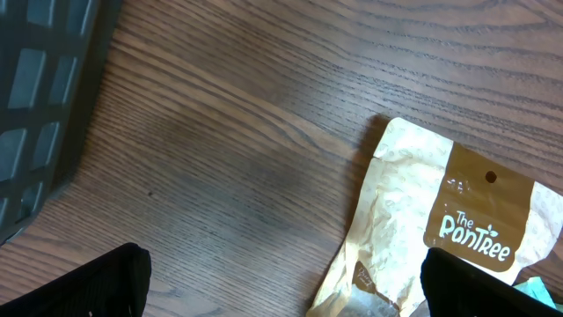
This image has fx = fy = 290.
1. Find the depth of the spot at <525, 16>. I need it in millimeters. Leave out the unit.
181
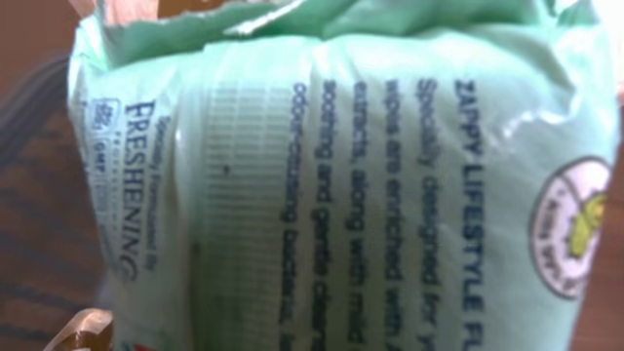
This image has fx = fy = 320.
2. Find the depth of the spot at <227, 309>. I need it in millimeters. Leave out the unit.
42
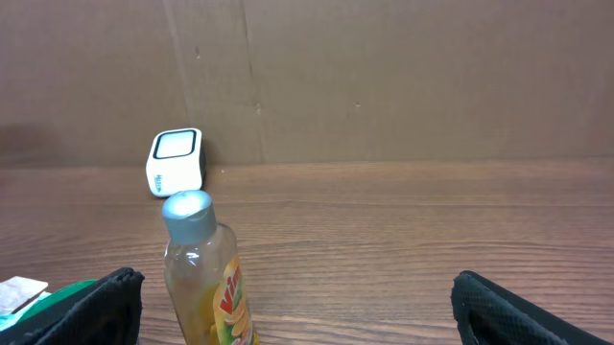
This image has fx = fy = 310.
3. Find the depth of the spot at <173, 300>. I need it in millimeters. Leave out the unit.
214
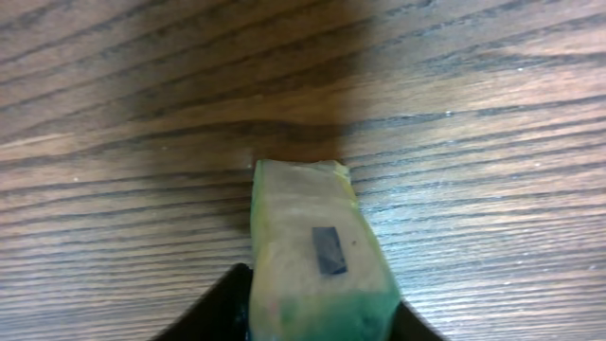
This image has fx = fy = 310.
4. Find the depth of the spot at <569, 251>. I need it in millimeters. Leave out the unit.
106
